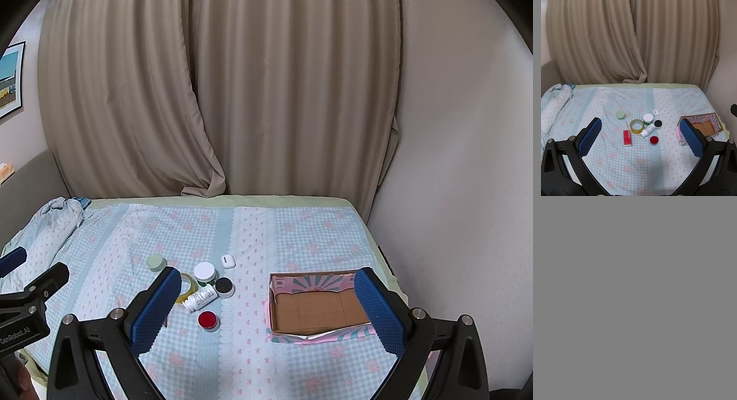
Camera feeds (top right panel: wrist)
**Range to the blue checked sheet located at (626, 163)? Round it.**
approximately 47 cm

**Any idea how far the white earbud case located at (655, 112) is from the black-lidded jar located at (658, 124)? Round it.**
approximately 15 cm

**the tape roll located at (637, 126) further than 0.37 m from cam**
yep

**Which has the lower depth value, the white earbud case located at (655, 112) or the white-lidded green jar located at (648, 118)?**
the white-lidded green jar

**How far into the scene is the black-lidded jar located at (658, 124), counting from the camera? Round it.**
approximately 66 cm

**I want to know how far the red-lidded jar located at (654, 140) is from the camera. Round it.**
approximately 56 cm

